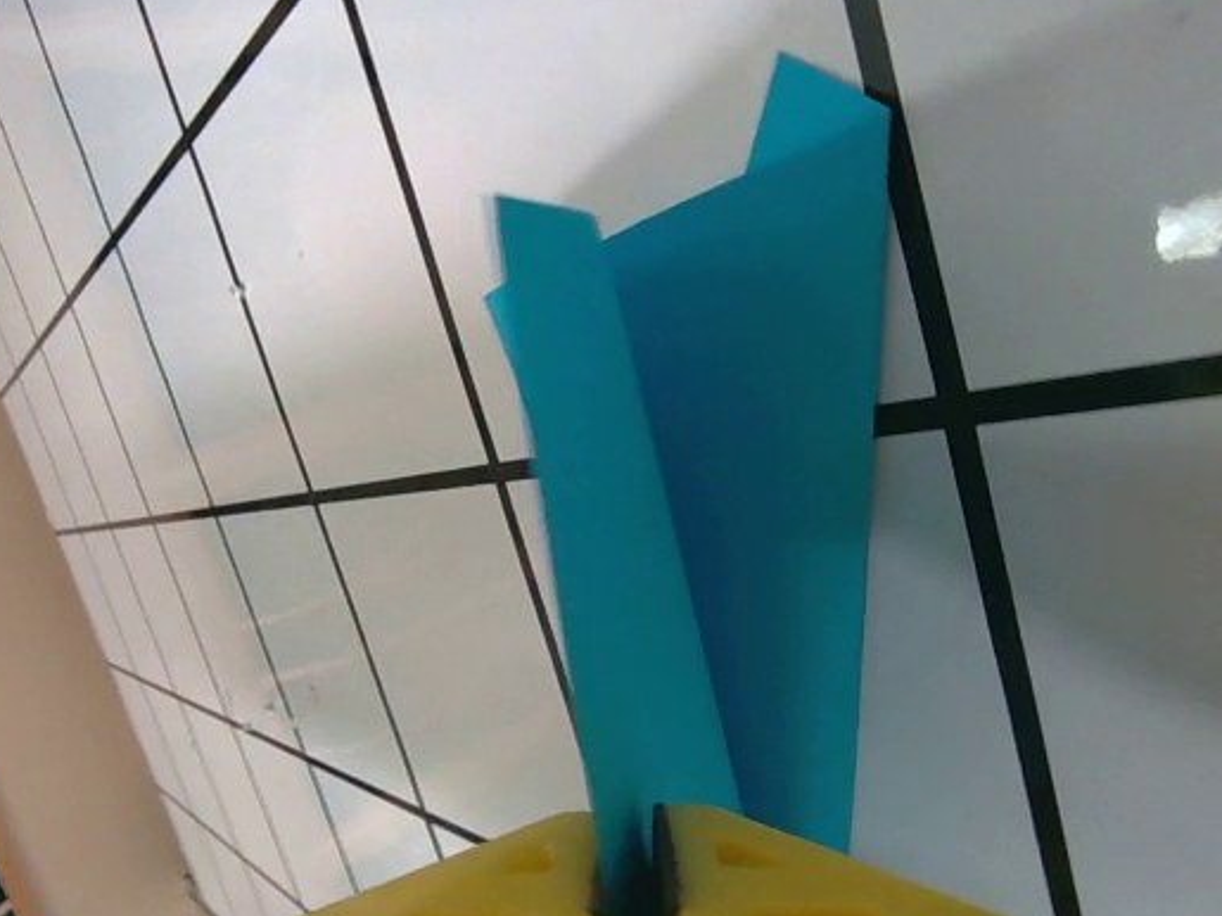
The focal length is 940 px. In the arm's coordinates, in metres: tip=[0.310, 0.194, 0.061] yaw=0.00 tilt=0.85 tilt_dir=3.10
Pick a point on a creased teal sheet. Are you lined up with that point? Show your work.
Creased teal sheet: at (696, 347)
Spot straight below the gripper: (915, 664)
Error right in the picture ≈ -0.036 m
Error up in the picture ≈ 0.037 m
Picture right, in the arm's axes = (cos(yaw), sin(yaw)) = (cos(0.00), sin(0.00)) = (1.000, 0.000)
Picture up, in the arm's axes = (-sin(yaw), cos(yaw)) = (0.000, 1.000)
Move = error right × picture right + error up × picture up = -0.036 × (1.000, 0.000) + 0.037 × (0.000, 1.000) = (-0.036, 0.037) m
New position = tip + move = (0.310, 0.194) + (-0.036, 0.037) = (0.274, 0.231) m
Length of the move = √((-0.036)² + 0.037²) = 0.052 m
Lined up (within 0.02 m)? 0.052 ≥ 0.02, so no
